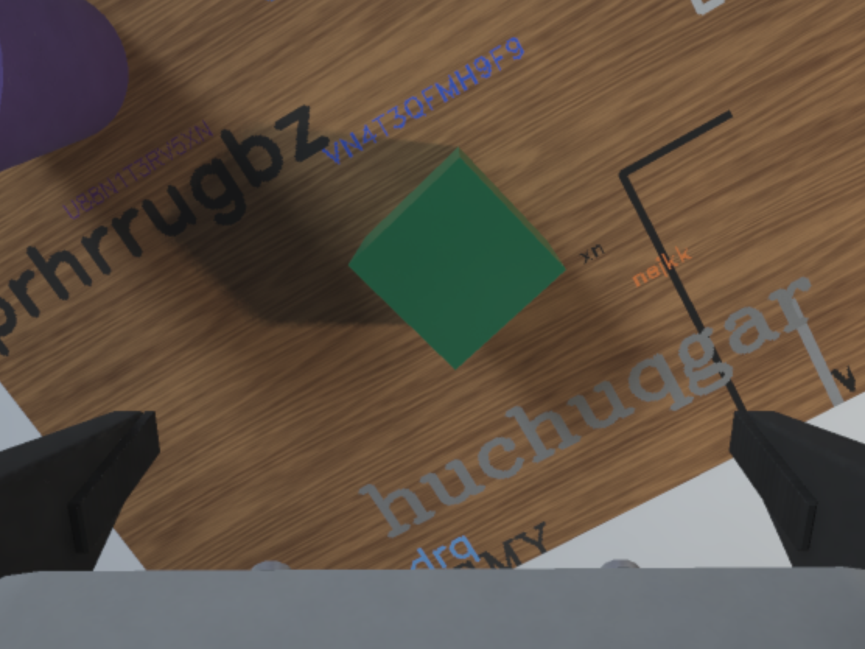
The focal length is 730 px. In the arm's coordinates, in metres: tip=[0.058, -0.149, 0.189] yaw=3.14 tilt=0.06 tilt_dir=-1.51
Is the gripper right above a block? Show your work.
Block: at (456, 259)
Where the gripper would land: (449, 285)
Offset right in the image ~ 0.002 m
Offset up in the image ~ 0.008 m
Image right, in the arm's axes = (cos(yaw), sin(yaw)) = (cos(3.14), sin(3.14)) = (-1.000, 0.002)
Image up, in the arm's axes = (-sin(yaw), cos(yaw)) = (-0.002, -1.000)
Move = offset right * image right + offset up * image up = 0.002 * (-1.000, 0.002) + 0.008 * (-0.002, -1.000) = (-0.002, -0.008) m
New position = tip + move = (0.058, -0.149) + (-0.002, -0.008) = (0.056, -0.157) m
Distance to move = sqrt((-0.002)**2 + (-0.008)**2) = 0.008 m
Lined up (within 0.02 m)? 0.008 < 0.02, so yes
